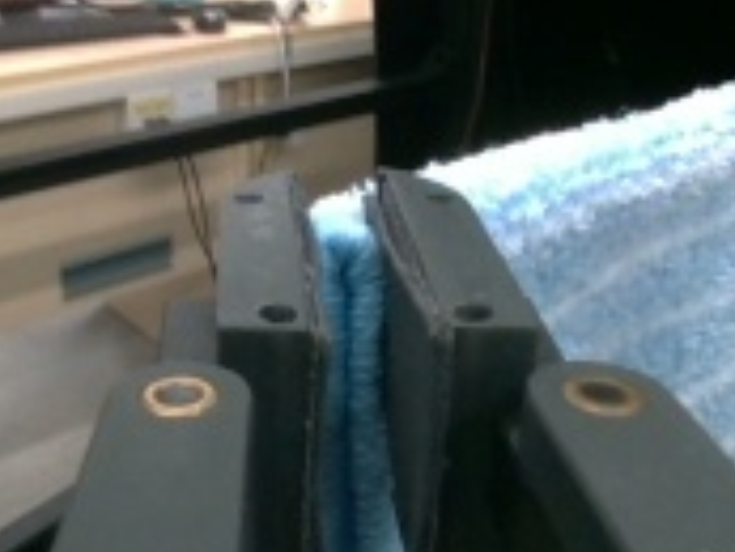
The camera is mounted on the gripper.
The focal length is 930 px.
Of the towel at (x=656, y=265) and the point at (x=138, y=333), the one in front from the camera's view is the towel at (x=656, y=265).
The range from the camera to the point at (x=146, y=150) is 1.08 m.
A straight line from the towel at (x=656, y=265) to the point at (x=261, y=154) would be 1.48 m long.
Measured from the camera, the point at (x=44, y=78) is 1.28 m away.
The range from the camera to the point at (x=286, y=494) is 0.08 m.
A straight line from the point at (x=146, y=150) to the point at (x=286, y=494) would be 1.05 m long.
